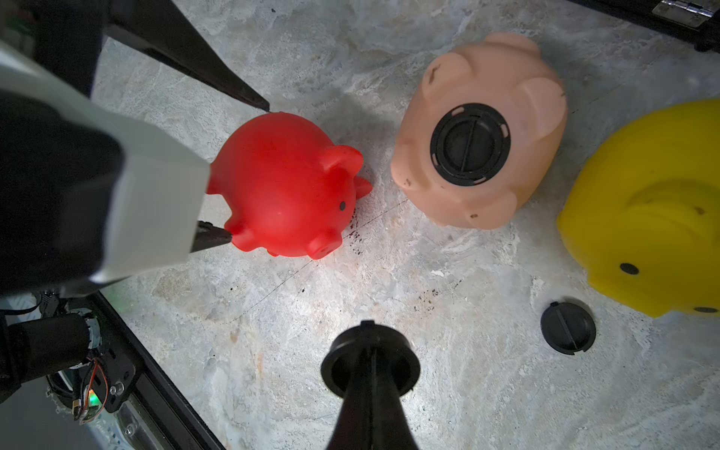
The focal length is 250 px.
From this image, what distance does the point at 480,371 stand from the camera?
0.225 metres

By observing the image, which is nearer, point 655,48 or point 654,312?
point 654,312

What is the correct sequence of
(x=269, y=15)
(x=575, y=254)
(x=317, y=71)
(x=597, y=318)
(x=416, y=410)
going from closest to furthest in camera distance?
(x=575, y=254)
(x=597, y=318)
(x=416, y=410)
(x=317, y=71)
(x=269, y=15)

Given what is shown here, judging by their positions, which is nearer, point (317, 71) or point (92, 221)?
point (92, 221)

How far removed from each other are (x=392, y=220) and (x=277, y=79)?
0.688 ft

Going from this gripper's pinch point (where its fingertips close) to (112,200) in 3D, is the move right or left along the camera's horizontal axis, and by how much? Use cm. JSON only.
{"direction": "left", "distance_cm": 5.2}

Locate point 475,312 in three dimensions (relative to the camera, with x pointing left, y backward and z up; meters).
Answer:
(-0.099, -0.229, -0.076)

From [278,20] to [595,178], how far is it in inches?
13.92

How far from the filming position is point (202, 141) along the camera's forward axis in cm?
32.2

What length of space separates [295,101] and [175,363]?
0.330 meters

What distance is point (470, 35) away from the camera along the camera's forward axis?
0.810 feet

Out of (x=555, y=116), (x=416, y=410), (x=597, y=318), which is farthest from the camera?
(x=416, y=410)

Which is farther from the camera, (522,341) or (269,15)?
(269,15)

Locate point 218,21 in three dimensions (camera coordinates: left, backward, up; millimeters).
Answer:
(194, -331, 245)

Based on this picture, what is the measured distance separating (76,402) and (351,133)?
0.448 meters

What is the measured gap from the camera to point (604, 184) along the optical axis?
0.141 meters

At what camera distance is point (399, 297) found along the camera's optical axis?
0.246 meters

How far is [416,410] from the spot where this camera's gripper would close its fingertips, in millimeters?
186

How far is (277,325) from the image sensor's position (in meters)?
0.277

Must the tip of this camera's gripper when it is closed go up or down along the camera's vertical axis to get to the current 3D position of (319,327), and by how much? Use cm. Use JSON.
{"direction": "down", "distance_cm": 5.3}

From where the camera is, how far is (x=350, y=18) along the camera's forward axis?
28.2cm

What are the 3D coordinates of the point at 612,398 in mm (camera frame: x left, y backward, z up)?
(-195, -200, -131)

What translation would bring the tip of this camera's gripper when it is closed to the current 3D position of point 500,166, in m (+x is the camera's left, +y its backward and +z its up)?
(-0.077, -0.051, 0.081)

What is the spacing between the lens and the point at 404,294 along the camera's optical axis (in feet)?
0.804

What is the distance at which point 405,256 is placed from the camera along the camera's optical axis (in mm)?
247

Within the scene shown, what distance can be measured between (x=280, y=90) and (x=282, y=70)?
2.3cm

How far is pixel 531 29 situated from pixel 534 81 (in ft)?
0.512
